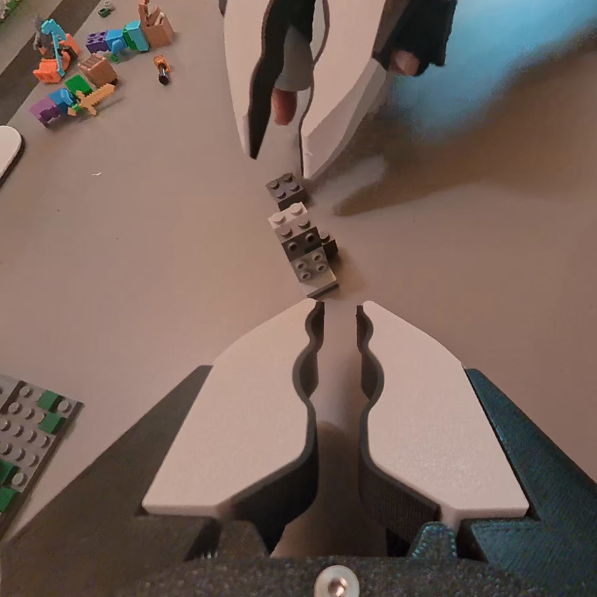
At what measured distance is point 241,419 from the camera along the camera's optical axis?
0.259 feet

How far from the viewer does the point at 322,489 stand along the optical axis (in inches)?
5.39

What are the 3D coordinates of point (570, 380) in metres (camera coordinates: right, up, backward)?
(0.106, -0.032, -0.131)

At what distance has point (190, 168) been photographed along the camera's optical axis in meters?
0.249

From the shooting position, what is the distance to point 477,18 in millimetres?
253

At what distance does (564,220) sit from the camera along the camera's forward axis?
16.5 cm

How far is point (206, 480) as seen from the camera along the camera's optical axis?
0.066 m

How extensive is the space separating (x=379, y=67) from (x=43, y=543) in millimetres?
179

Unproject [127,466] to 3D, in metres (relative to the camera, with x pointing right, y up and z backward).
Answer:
(-0.030, -0.031, -0.070)

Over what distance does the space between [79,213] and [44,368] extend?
100mm

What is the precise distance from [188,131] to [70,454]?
20.3 centimetres

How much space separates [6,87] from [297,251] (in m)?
0.335

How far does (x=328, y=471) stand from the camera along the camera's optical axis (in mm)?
139

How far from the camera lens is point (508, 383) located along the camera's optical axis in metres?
0.137

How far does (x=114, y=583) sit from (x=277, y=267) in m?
0.153

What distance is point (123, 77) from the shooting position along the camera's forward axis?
1.052 ft

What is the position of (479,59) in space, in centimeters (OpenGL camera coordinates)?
(11.3, 14.6, -23.3)
